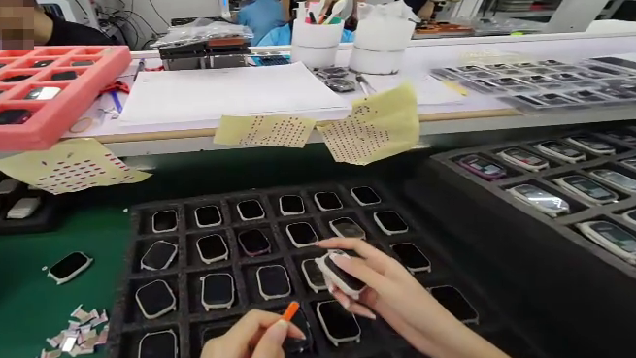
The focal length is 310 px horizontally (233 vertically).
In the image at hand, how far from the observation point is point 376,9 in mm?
475

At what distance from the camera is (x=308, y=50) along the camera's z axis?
0.540 m

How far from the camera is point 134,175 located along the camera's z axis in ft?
1.327

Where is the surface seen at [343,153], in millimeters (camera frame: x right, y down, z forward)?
(35, -48, 464)

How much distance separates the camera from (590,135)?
579 mm

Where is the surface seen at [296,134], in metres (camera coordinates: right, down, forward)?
(-0.026, -0.074, 0.397)

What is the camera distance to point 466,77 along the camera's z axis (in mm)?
550

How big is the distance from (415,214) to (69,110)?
1.742ft

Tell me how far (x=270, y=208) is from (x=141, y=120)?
27.9cm

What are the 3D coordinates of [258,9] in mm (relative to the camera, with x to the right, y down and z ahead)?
(-405, -1663, 2005)

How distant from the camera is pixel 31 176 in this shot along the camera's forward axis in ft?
1.102

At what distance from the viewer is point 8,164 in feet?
1.005

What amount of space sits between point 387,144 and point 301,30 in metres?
0.313

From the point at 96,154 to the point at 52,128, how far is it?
6.7 cm

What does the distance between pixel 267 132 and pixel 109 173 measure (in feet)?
0.739

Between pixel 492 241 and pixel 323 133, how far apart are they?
0.866 feet

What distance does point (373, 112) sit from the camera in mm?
381

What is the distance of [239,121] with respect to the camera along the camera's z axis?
1.131ft
